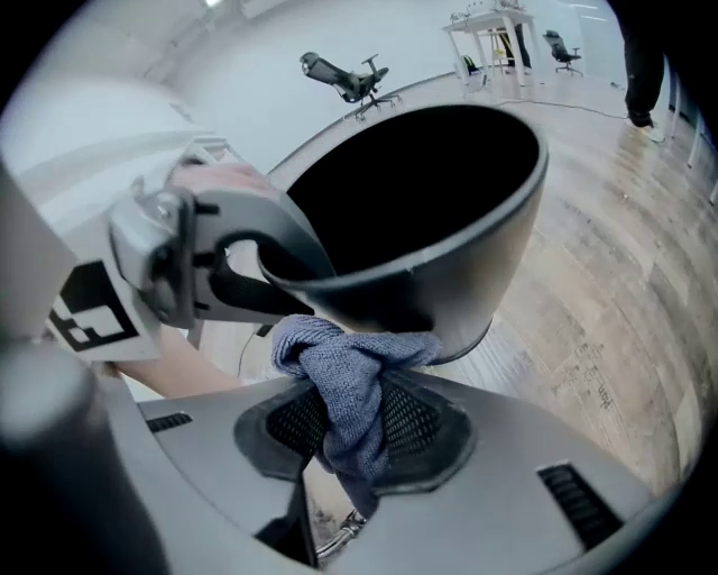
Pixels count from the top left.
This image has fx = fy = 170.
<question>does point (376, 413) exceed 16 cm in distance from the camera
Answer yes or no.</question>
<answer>No</answer>
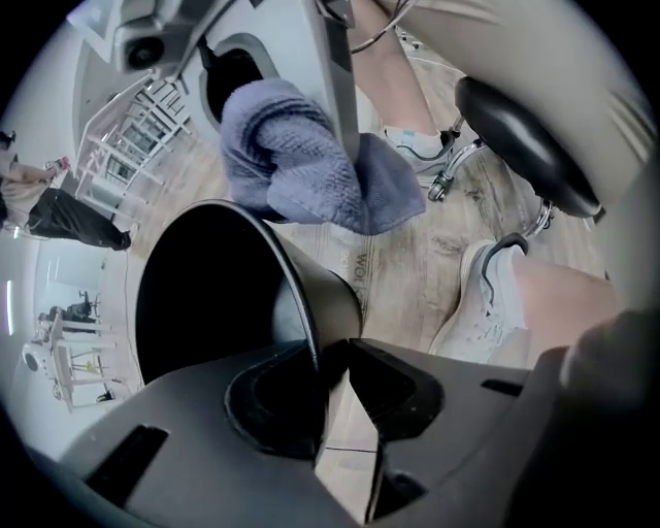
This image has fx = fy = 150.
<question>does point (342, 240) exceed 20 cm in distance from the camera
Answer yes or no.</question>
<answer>Yes</answer>
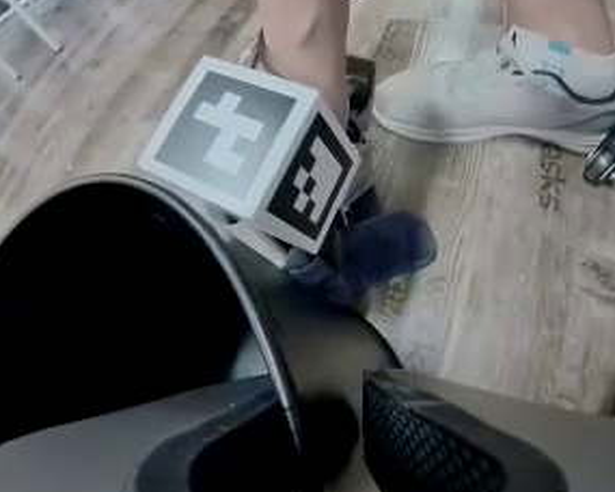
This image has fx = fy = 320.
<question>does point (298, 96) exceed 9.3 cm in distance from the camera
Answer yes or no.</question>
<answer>Yes</answer>
